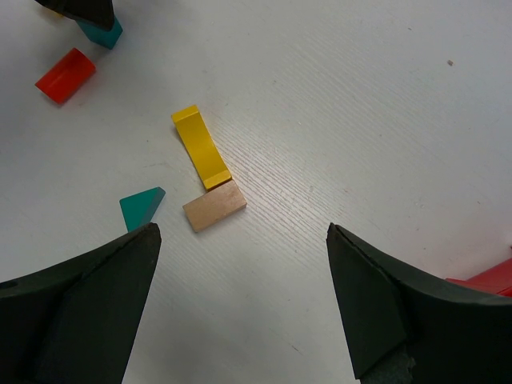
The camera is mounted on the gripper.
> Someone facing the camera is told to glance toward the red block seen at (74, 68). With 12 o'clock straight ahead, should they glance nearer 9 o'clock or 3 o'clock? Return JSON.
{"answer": "3 o'clock"}
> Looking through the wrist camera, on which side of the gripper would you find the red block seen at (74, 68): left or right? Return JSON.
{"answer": "left"}
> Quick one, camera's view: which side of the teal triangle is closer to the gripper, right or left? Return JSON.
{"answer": "right"}
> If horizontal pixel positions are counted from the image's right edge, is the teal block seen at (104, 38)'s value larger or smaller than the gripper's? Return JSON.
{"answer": "larger"}
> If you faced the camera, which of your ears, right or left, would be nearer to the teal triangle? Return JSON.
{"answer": "right"}
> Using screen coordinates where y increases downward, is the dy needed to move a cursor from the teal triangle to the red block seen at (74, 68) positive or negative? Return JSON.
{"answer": "negative"}
